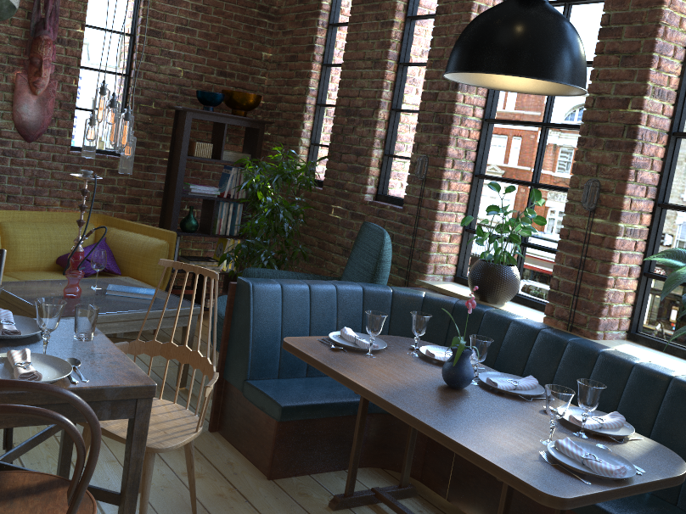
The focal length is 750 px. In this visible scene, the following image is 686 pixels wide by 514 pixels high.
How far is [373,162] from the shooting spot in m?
5.10

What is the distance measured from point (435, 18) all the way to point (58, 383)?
3369mm

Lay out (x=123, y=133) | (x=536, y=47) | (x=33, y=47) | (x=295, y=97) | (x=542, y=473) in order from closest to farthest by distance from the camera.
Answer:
(x=542, y=473) → (x=536, y=47) → (x=123, y=133) → (x=33, y=47) → (x=295, y=97)

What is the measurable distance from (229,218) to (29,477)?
3.97 meters

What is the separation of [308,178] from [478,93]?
1248mm

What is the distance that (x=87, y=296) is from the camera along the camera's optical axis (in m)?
4.13

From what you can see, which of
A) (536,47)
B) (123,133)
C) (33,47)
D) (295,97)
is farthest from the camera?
(295,97)

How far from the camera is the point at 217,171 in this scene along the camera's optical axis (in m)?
6.20

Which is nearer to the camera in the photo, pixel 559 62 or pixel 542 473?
pixel 542 473

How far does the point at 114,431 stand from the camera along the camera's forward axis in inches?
102

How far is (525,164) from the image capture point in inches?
172

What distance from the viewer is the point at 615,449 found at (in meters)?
2.65

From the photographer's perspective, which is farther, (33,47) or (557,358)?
(33,47)

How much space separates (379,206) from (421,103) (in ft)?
2.41

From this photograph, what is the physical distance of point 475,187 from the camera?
15.3ft

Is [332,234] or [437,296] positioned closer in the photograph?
[437,296]

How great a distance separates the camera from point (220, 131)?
19.2 ft

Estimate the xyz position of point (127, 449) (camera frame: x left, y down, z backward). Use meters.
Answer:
(0.67, 0.61, -2.34)

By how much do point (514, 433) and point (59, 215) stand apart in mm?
3979

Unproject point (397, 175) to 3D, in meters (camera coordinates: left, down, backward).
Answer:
(-0.37, -0.55, -5.06)

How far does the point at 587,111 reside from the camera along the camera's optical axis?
3711mm

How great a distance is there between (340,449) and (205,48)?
3.63 m

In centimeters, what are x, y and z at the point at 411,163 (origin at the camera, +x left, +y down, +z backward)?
(-43, -59, -474)
